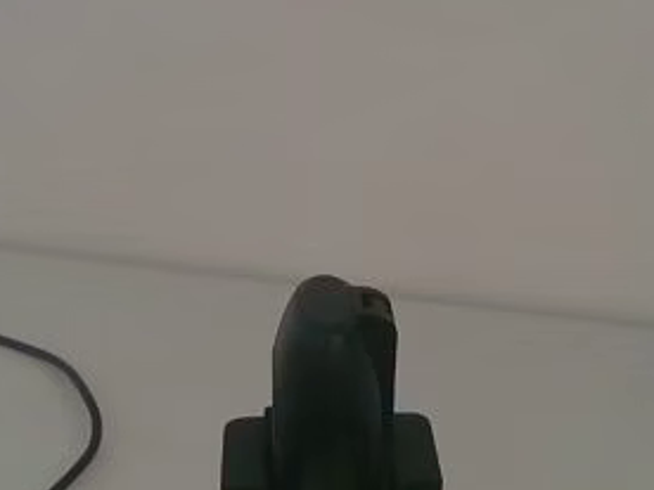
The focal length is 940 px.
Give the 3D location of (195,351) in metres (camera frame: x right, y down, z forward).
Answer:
(-0.066, 0.054, 0.464)

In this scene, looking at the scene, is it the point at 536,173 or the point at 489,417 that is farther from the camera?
the point at 536,173

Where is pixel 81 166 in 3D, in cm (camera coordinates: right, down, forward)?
(-15.0, -4.8, 56.5)

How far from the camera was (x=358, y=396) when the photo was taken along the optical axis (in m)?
0.154

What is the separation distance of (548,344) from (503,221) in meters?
0.096

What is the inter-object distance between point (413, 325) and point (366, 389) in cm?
32.9

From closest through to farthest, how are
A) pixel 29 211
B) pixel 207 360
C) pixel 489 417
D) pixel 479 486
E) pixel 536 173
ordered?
pixel 479 486 < pixel 489 417 < pixel 207 360 < pixel 536 173 < pixel 29 211

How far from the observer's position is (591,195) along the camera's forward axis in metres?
0.516

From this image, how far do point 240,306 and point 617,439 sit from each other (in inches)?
8.29

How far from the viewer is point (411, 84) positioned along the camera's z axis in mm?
505

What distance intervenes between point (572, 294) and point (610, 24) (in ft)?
0.510

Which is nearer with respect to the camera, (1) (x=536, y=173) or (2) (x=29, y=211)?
(1) (x=536, y=173)

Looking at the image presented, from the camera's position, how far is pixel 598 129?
498 mm

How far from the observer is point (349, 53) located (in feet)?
1.650

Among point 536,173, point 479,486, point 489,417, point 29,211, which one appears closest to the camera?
point 479,486

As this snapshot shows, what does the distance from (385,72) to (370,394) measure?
0.369 metres

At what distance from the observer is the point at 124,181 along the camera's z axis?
0.564m

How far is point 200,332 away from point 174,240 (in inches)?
4.33

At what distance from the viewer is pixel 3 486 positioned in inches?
14.50

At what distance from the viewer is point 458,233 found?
54.0 centimetres

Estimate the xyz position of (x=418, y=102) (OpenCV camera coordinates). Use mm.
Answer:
(49, -77, 509)

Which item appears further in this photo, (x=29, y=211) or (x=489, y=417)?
(x=29, y=211)

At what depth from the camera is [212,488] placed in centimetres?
36.7
